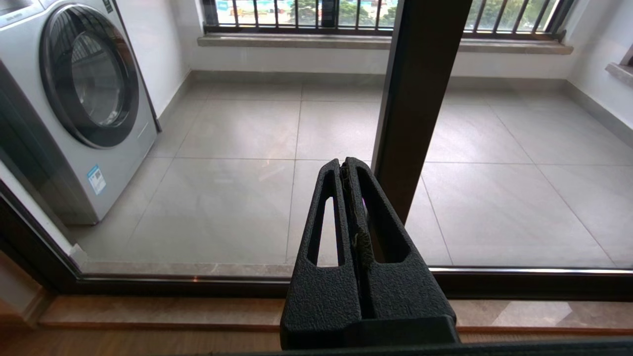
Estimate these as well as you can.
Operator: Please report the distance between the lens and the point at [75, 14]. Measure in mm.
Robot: 1044 mm
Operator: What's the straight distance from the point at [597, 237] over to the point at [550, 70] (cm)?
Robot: 117.7 cm
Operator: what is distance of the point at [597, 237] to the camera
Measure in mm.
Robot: 1248 mm
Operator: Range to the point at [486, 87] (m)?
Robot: 2.045 m
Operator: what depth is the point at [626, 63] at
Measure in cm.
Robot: 165.6 cm
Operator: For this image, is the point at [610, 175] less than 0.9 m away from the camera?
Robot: No
